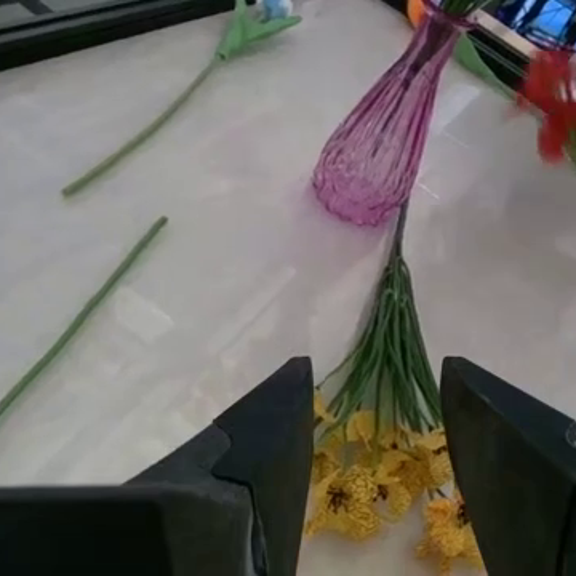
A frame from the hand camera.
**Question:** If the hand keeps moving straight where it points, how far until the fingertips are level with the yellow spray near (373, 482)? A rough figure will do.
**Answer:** Estimated 0.07 metres.

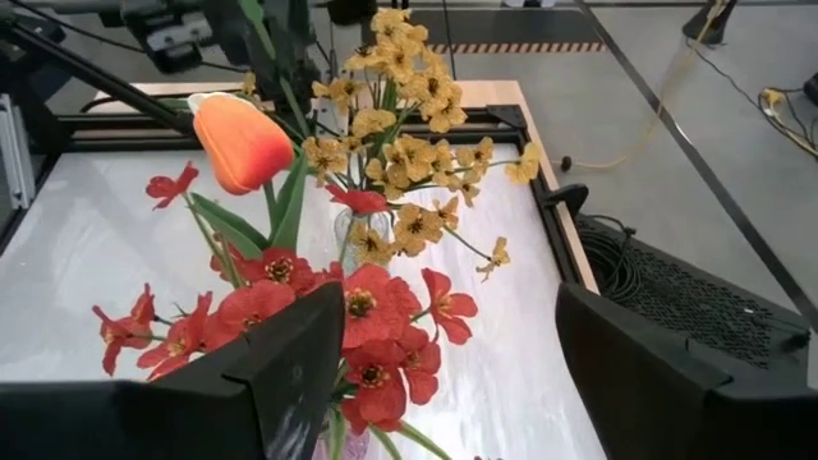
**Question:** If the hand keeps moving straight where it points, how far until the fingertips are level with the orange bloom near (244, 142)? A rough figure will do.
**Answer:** Estimated 0.08 metres.

